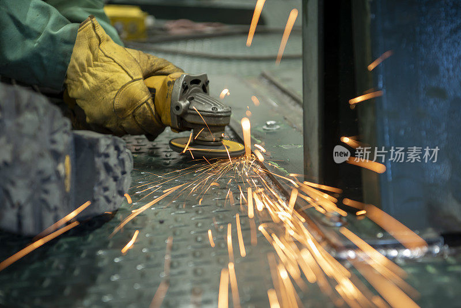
Relative to the camera, the yellow leather glove sits at a depth of 92cm.
The camera depth at the angle grinder is 92cm.
Measured from the camera, the closer of point (172, 116) and point (406, 150) is point (406, 150).
The range from the camera to the abrasive grinding disc @ (207, 148) is 94cm.
